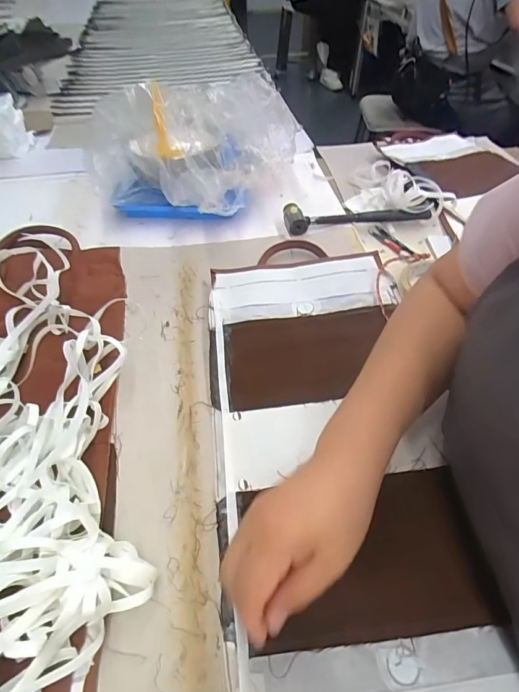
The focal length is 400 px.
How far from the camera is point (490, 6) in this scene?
51.69 inches

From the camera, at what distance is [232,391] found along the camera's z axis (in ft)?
1.43

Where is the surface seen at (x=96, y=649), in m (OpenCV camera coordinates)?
(-0.115, 0.213, 0.283)

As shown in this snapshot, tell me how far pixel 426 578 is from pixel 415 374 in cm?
16.2

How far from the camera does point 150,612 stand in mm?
312

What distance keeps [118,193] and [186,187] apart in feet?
0.44

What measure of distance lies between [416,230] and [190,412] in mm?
490

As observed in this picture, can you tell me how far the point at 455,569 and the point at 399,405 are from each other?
0.479ft

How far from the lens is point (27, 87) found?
1.06 m

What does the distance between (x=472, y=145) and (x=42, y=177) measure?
2.876 feet

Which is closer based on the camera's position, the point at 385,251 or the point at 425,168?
the point at 385,251

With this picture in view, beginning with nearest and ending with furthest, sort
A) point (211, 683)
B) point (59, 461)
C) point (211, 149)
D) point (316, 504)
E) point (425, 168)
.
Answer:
point (316, 504)
point (211, 683)
point (59, 461)
point (211, 149)
point (425, 168)

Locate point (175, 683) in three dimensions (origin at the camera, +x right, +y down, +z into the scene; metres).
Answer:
(-0.060, 0.239, 0.286)

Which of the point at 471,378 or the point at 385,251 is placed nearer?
the point at 471,378

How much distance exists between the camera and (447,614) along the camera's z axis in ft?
0.98

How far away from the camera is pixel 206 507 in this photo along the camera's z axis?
14.26 inches

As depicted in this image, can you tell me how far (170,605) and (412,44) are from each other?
6.078 feet

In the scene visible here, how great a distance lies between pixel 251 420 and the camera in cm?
41.9

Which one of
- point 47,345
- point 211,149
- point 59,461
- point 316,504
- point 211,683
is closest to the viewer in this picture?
point 316,504

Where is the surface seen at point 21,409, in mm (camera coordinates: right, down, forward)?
(-232, 62, 393)

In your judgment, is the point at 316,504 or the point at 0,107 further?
the point at 0,107

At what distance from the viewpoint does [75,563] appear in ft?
0.94

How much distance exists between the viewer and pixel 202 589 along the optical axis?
0.32 m
